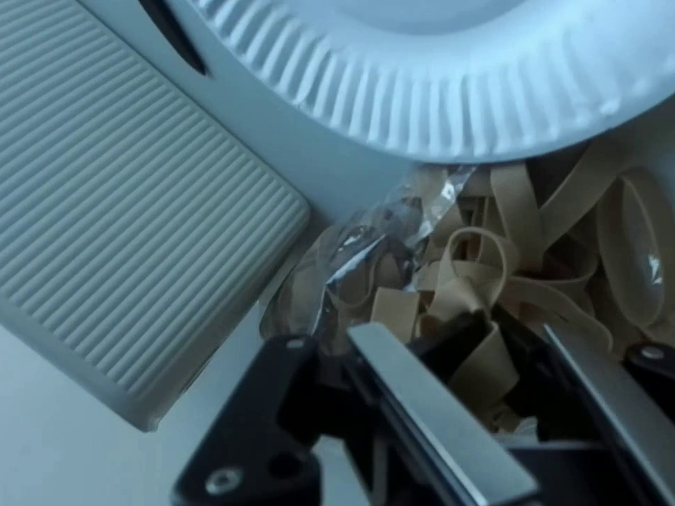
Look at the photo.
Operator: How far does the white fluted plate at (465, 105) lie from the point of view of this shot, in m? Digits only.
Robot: 0.165
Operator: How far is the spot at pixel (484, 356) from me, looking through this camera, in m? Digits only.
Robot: 0.132
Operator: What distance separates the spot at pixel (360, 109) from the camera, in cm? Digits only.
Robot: 19.3
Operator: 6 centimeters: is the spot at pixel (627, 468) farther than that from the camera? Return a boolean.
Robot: True
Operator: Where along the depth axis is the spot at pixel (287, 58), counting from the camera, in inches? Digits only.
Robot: 8.0
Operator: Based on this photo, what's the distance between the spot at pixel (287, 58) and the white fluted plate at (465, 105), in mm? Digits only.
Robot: 77
